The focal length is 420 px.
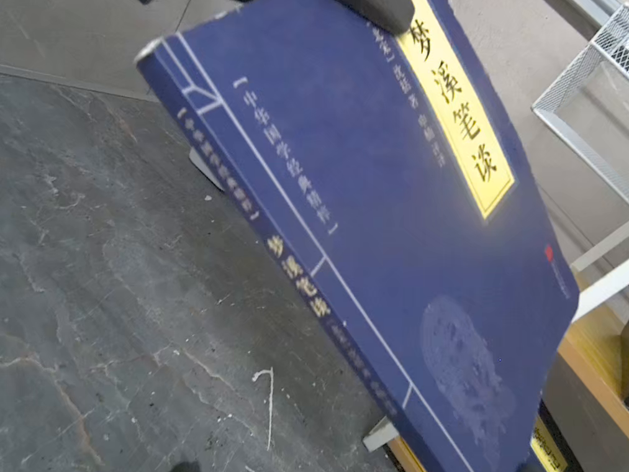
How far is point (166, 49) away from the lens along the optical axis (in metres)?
0.109

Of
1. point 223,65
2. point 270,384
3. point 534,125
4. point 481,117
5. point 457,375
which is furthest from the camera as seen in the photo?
point 534,125

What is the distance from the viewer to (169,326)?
0.357 metres

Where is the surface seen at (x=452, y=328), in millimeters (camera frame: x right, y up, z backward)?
(54, -34, -157)

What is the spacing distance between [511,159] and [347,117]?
0.368ft

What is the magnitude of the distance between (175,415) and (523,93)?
588mm

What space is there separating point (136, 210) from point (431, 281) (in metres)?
0.339

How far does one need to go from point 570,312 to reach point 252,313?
286 mm

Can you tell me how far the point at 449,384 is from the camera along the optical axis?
14.8 centimetres

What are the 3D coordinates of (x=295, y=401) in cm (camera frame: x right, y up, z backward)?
(-1.6, -14.0, -37.8)

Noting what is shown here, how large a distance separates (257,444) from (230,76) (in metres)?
0.291

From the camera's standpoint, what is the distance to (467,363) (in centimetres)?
15.8

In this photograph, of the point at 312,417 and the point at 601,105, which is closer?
the point at 312,417

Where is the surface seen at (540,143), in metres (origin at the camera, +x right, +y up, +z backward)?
(0.330, 0.126, -0.581)

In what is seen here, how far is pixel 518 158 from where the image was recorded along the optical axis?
21.1 cm

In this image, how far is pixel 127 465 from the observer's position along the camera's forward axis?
0.906ft

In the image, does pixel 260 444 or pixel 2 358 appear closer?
pixel 2 358

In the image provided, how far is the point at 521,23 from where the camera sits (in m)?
0.588

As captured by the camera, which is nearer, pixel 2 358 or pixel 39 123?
pixel 2 358

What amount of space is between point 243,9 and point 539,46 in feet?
1.968

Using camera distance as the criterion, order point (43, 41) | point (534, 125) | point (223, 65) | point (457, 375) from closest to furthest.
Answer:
point (223, 65) → point (457, 375) → point (43, 41) → point (534, 125)

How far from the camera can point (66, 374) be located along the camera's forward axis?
0.958ft

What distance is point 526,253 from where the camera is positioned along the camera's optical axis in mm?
203
